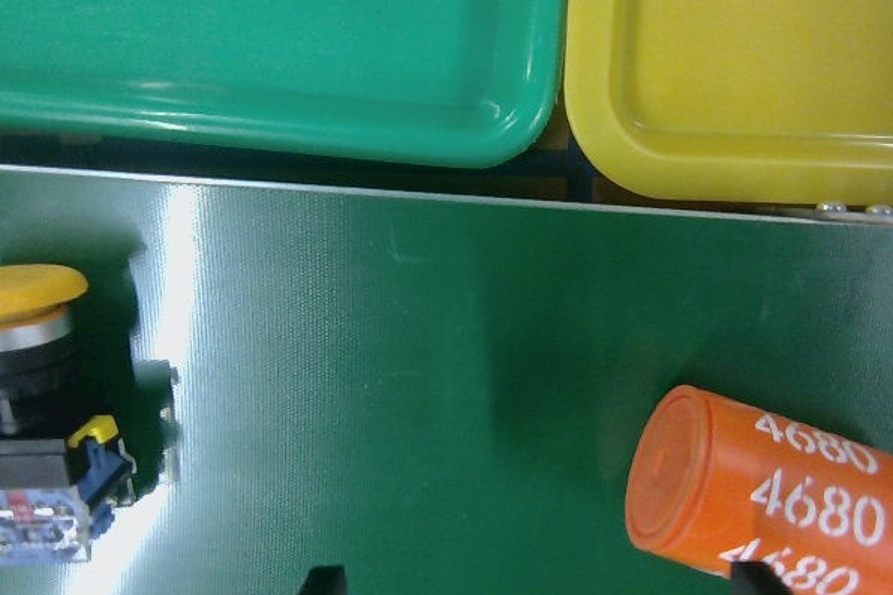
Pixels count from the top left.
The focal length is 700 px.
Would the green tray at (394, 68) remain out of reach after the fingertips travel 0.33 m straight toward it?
no
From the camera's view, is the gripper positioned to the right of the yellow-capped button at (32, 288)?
yes
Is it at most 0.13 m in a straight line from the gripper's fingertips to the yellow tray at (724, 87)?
no
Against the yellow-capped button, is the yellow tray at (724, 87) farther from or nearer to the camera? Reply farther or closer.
farther
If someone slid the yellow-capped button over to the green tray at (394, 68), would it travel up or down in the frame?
up
